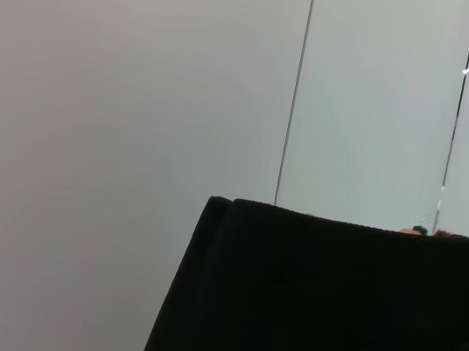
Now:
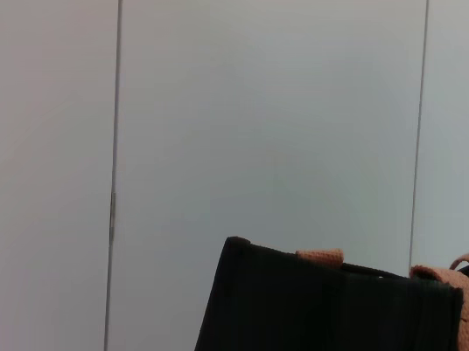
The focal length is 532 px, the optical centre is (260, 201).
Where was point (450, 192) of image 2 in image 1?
[320, 178]
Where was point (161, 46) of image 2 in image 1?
out of view
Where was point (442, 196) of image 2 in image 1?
[311, 180]
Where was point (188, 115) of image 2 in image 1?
out of view
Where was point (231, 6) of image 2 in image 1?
out of view
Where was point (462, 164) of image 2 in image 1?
[337, 148]
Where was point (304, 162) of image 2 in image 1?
[142, 107]
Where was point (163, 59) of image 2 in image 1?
out of view
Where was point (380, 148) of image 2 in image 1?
[246, 110]
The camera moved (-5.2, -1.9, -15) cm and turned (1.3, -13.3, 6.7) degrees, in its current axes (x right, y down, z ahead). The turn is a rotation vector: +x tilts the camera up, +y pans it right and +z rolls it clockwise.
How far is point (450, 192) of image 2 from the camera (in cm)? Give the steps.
In image 1: (320, 178)
Lens distortion: small
Without the rotation = (320, 178) rotated by (-1.3, 13.3, -6.7) degrees = (448, 174)
Shift in y = 174 - 192 = -18 px
Pixels from centre = 174 - 201 = -27 px
Depth = (focal length * move down - pixels from centre * move ahead) / shift = (532 * (-1.9) - (-27) * (-15)) / (-18) = (-1010.8 - 405) / (-18) = -1415.8 / (-18) = 78.7 cm
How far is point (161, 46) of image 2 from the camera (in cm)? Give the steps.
In image 1: out of view, so can't triangulate
Estimated depth ~ 51.4 cm
